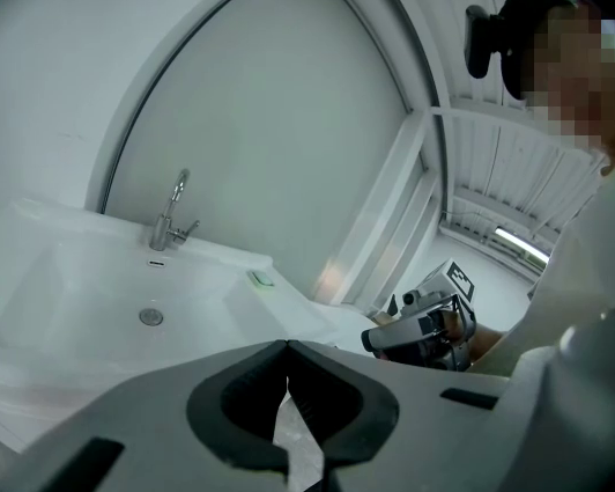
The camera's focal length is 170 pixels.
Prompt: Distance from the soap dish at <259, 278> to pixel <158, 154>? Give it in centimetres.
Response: 60.5cm.

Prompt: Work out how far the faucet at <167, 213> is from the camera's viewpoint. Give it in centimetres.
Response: 40.2cm.

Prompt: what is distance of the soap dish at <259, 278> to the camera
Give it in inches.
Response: 25.4in.

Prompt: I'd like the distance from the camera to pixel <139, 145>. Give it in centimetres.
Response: 39.6cm.

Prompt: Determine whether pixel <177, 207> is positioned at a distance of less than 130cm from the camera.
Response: Yes.

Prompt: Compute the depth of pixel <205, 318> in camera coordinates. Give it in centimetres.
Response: 45.6cm.

